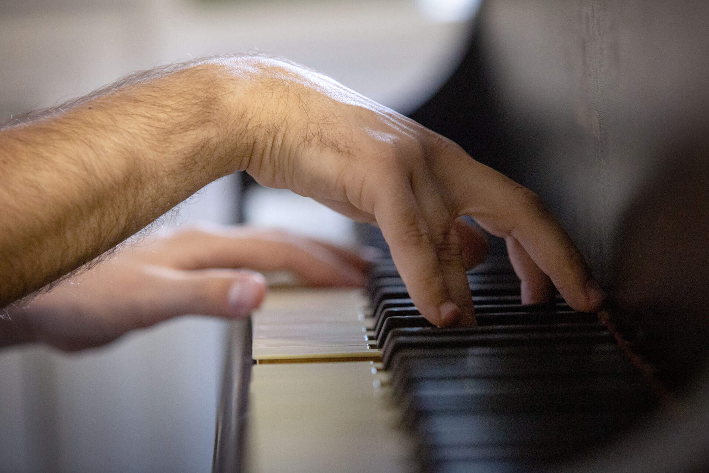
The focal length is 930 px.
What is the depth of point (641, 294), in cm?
37.7
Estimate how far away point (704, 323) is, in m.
0.338
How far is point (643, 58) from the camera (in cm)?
35.8
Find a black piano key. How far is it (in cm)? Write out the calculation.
Pixel: (530, 394)
Endpoints: (400, 401), (651, 392)
Size in the image = √((651 - 400)² + (401 - 392)²) = 251 px
Actual size ≈ 9.3 cm
Depth = focal length · actual size / size in the image = 930 · 9.3 / 251 = 34.5 cm
